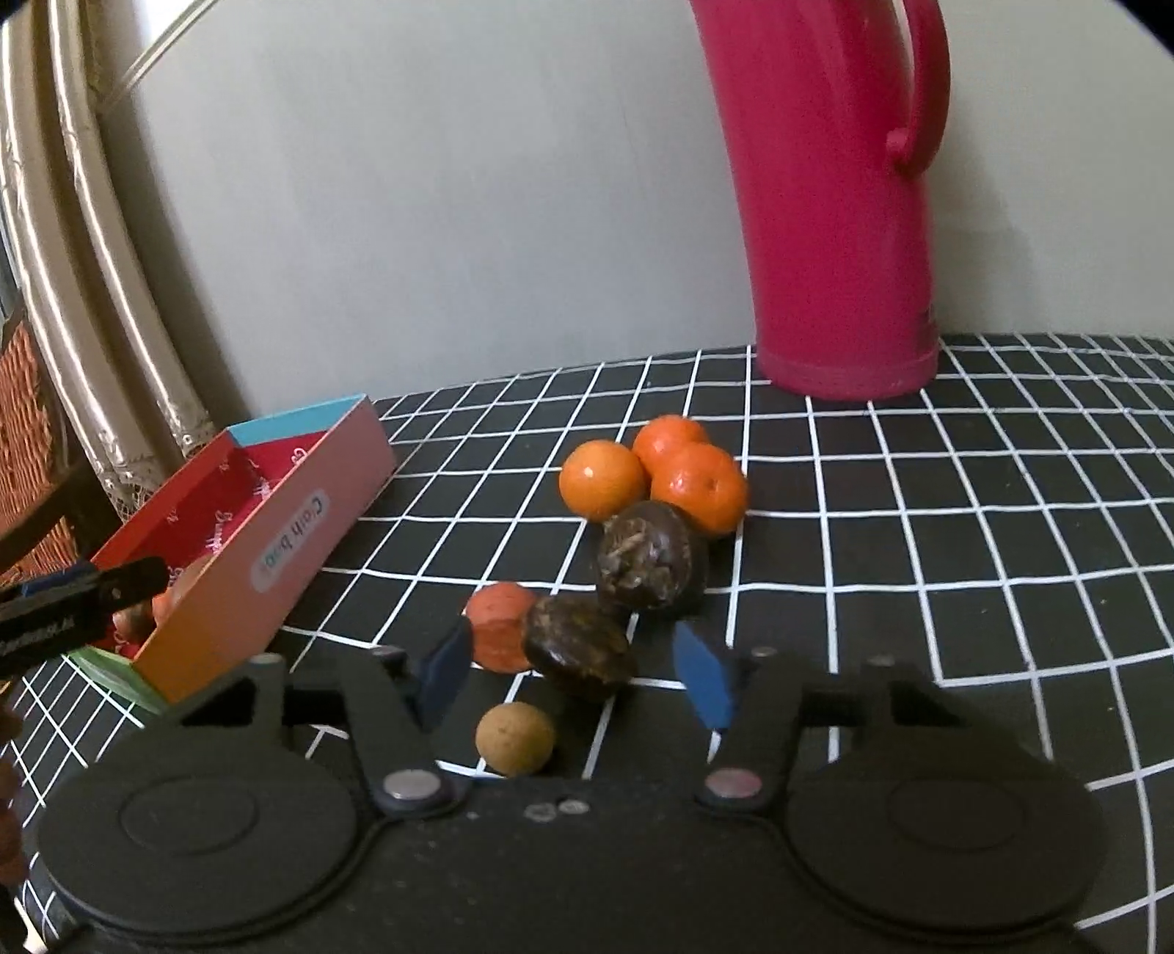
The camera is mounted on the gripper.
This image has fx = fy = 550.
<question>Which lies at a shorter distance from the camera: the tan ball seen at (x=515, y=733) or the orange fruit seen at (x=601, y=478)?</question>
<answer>Should be the tan ball.</answer>
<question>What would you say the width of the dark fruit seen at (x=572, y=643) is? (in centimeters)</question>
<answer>It's about 3.9 cm across.</answer>
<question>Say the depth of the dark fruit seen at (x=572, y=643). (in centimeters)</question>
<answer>16.8 cm.</answer>
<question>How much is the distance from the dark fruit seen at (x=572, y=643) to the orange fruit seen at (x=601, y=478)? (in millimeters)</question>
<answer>Looks like 98 mm.</answer>
